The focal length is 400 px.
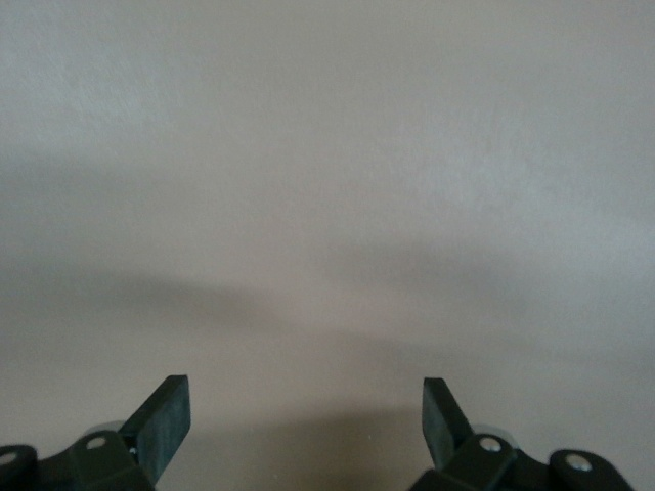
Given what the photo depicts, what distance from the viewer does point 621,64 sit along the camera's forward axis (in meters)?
0.288

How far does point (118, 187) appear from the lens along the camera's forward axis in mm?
263

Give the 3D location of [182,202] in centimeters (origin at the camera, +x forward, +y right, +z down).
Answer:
(27.0, -10.1, -3.3)

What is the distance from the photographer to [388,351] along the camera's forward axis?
30.7 cm

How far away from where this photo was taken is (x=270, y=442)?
0.309 m

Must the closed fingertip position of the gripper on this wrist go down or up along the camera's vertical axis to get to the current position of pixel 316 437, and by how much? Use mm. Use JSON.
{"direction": "down", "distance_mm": 86}

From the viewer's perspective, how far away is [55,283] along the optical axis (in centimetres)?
26.9

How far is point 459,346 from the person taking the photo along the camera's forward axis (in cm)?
31.4

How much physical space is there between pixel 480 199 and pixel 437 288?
74mm

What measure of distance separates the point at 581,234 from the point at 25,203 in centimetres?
40.2

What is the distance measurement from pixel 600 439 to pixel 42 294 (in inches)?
18.29

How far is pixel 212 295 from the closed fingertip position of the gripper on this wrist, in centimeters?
14.3

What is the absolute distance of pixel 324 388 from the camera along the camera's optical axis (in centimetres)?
30.6

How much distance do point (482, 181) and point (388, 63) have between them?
10.8 centimetres

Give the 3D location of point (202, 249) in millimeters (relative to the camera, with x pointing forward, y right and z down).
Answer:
(277, -90, -1)

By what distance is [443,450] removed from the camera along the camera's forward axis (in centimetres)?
12.2

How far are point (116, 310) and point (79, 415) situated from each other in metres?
0.086

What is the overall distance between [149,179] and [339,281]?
0.148 metres

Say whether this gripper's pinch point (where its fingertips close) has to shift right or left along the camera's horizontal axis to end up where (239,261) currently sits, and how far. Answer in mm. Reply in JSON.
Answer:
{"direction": "left", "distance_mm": 54}

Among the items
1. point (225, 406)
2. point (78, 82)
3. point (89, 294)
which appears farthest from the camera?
point (225, 406)

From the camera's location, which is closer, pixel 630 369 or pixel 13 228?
pixel 13 228

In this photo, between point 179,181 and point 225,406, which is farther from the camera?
point 225,406

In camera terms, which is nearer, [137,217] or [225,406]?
[137,217]

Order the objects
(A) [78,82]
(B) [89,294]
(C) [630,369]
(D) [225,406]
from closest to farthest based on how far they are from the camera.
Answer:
(A) [78,82]
(B) [89,294]
(D) [225,406]
(C) [630,369]

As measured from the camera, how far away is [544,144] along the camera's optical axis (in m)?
0.292

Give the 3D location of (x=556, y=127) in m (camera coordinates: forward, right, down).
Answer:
(0.291, 0.167, -0.091)

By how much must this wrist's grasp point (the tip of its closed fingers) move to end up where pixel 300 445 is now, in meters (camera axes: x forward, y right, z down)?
(0.148, -0.014, 0.093)
